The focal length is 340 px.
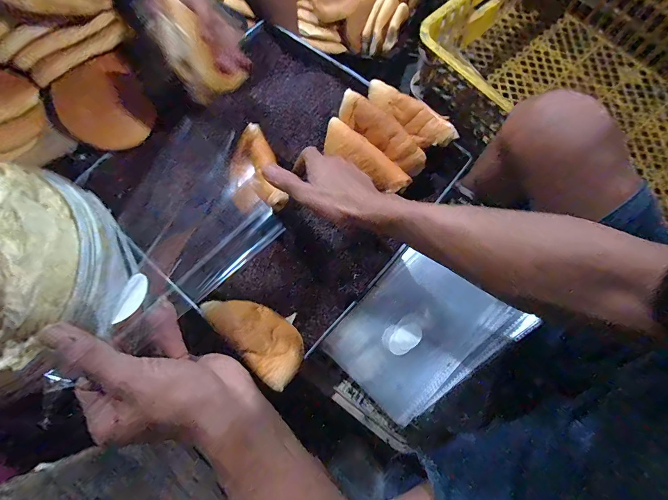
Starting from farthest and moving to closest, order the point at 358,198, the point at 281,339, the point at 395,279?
the point at 395,279 > the point at 281,339 > the point at 358,198

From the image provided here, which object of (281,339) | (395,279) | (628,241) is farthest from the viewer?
(395,279)

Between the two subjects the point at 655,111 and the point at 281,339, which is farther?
the point at 655,111

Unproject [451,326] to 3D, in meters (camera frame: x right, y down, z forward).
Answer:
(0.158, 0.103, 0.458)

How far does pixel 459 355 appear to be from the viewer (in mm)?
450

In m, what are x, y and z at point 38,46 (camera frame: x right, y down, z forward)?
(-0.429, -0.294, 0.493)

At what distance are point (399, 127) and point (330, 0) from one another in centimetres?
52.1

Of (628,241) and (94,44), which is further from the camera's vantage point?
(94,44)

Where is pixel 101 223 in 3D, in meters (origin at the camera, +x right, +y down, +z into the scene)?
(-0.311, -0.035, 0.457)

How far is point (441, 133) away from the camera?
492 mm

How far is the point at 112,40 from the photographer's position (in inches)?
19.96

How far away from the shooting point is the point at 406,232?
1.073 feet

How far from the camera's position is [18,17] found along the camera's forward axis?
1.562 feet

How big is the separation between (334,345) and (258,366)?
0.354 feet

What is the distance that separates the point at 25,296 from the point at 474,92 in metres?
0.704

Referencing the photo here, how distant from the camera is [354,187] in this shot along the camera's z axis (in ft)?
1.200

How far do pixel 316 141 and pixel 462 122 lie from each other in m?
0.319

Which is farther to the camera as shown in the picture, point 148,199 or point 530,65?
point 530,65

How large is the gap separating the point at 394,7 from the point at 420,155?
1.957ft

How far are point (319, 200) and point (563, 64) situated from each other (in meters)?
0.732

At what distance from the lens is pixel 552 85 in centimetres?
72.7

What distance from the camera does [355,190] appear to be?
363mm

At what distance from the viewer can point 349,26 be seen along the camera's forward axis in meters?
0.827
